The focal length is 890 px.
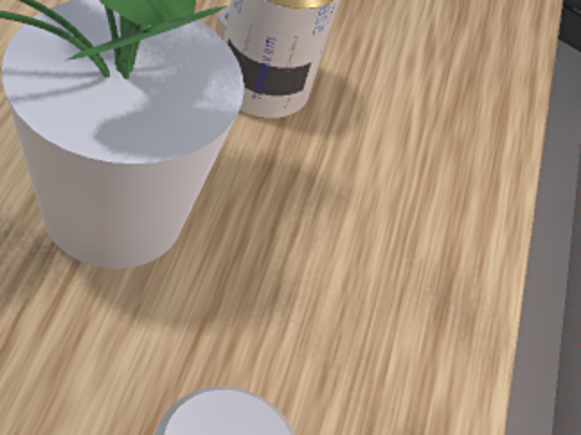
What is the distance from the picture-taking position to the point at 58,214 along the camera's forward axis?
0.532m

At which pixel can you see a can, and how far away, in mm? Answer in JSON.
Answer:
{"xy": [281, 22], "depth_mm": 618}

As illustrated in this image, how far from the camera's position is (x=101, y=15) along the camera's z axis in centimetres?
53.7

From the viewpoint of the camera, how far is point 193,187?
1.732 ft

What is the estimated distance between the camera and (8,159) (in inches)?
24.09

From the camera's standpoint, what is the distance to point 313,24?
626 millimetres

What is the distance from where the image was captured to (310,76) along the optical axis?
67.3 centimetres

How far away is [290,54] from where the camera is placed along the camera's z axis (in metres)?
0.640

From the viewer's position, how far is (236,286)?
585 millimetres

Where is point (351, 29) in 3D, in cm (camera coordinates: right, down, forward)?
(5.0, -15.8, 78.1)
